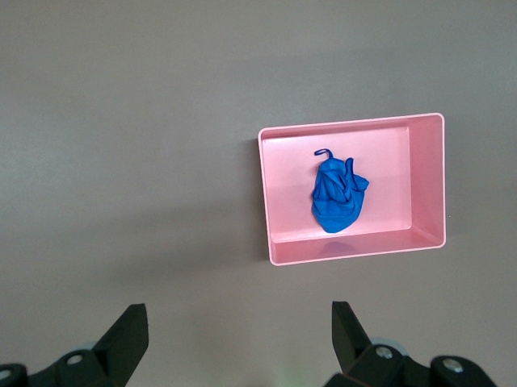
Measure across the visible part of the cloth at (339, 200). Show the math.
Actual span ≈ 14.2 cm
Opposite edges: (338, 230), (342, 160)
Span in pixels = sqrt((342 - 338)^2 + (230 - 160)^2) = 70 px
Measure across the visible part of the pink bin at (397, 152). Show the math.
Actual span ≈ 33.1 cm
Opposite edges: (264, 197), (443, 181)
Span in pixels = sqrt((443 - 264)^2 + (197 - 181)^2) = 180 px
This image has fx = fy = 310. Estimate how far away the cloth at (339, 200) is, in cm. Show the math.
Distance from the camera = focal length * actual span / span in pixels = 310 * 14.2 / 70 = 62.9 cm
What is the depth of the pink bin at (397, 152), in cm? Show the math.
Distance from the camera = focal length * actual span / span in pixels = 310 * 33.1 / 180 = 57.0 cm
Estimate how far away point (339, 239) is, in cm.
64.1
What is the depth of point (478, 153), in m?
0.637
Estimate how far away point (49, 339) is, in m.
0.661
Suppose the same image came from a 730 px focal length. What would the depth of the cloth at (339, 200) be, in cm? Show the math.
Distance from the camera = focal length * actual span / span in pixels = 730 * 14.2 / 70 = 148.1 cm
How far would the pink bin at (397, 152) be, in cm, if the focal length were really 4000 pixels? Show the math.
Distance from the camera = focal length * actual span / span in pixels = 4000 * 33.1 / 180 = 735.6 cm
